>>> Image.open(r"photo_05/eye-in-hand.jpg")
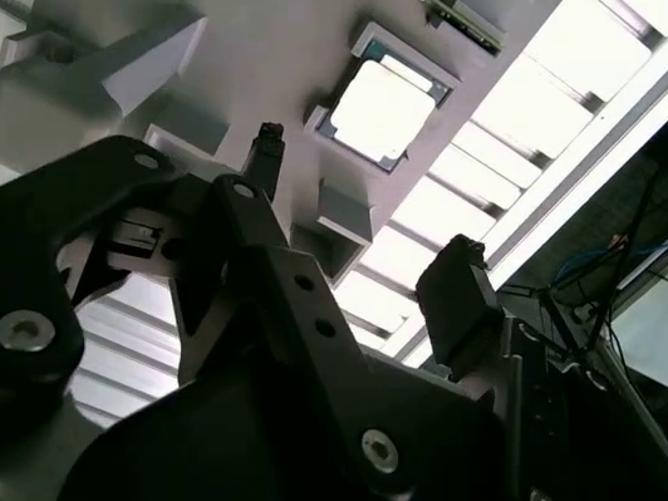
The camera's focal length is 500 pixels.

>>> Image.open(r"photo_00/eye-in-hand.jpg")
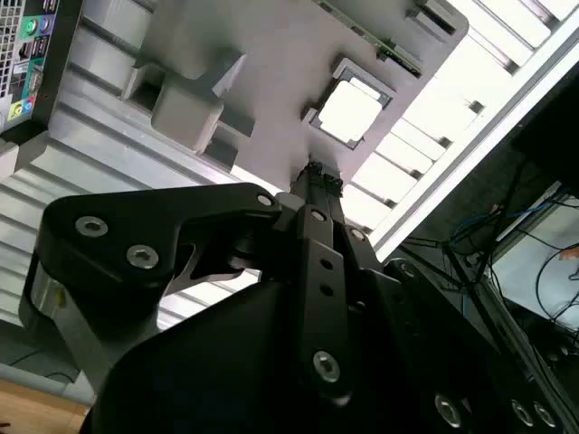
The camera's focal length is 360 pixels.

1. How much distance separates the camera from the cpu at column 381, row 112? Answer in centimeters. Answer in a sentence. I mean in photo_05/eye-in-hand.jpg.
It's roughly 25.2 cm from the lens.
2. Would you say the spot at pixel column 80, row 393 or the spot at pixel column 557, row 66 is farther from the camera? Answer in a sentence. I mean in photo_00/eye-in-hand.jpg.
It would be the spot at pixel column 80, row 393.
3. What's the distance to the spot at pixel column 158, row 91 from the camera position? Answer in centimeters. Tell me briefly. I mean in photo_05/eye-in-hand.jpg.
Somewhere near 26.1 cm.
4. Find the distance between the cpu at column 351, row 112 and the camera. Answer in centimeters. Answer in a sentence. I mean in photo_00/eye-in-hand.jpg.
It's about 30.3 cm away.
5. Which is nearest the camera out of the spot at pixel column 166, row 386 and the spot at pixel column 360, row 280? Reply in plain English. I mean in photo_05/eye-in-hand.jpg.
The spot at pixel column 360, row 280, by the look of it.
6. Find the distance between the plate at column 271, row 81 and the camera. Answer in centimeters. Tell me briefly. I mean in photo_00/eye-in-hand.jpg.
Roughly 30.4 cm.
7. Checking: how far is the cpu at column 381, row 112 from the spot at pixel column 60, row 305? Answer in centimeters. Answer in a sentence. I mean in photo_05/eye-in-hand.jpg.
That's roughly 21.0 cm.
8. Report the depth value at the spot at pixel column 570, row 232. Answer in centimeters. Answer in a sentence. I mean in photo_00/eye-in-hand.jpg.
It's 124.5 cm away.
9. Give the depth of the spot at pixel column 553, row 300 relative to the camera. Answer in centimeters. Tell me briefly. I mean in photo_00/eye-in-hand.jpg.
Around 143.4 cm.
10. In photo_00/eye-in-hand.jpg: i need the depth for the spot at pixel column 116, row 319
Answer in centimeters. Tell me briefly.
Roughly 6.9 cm from the viewpoint.
